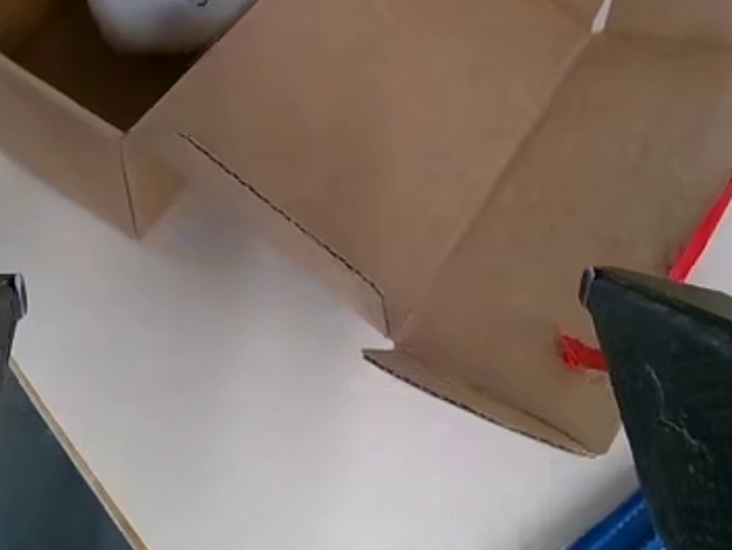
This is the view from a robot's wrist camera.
By my estimate, pixel (641, 5) is 287 millimetres from the camera.
Between pixel (185, 360) and pixel (326, 194), the distance is 70 millimetres.
The vector from pixel (301, 38) to pixel (589, 160) has a length of 105 millimetres.
Looking through the camera, pixel (459, 355) is about 241 millimetres away.
Pixel (641, 5) and pixel (459, 355) are 141 millimetres apart.
In camera coordinates, pixel (185, 360) has a depth of 250 millimetres.
From the lens, pixel (662, 117) is about 280 millimetres away.
Along the camera's viewing axis, pixel (301, 38) is 234 millimetres out.
